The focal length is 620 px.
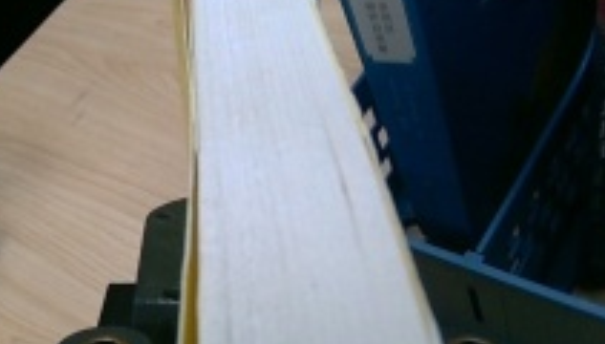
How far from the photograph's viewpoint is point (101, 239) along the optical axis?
0.41 metres

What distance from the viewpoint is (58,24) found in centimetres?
61.7

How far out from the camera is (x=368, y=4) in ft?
0.72

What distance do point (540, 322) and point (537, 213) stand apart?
52 mm

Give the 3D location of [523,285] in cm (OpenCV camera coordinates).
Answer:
(6.7, 3.6, 20.6)

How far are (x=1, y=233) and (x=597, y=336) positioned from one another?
397 mm

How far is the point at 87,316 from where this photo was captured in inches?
14.40

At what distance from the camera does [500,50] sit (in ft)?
0.87

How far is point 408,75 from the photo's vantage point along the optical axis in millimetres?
237

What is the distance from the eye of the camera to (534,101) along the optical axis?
31.1 centimetres

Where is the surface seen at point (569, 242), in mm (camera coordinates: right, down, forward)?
(117, 32, 300)

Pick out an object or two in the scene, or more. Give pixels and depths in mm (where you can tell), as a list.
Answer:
- white page block (293,253)
- blue rack (574,302): 198 mm

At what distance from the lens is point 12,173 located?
0.48 meters

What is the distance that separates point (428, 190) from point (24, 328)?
0.873ft

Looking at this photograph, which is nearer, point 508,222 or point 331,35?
point 508,222

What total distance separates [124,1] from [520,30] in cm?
42.8

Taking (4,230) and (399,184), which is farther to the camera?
(4,230)

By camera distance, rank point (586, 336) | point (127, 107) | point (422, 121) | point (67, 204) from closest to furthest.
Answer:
point (586, 336)
point (422, 121)
point (67, 204)
point (127, 107)
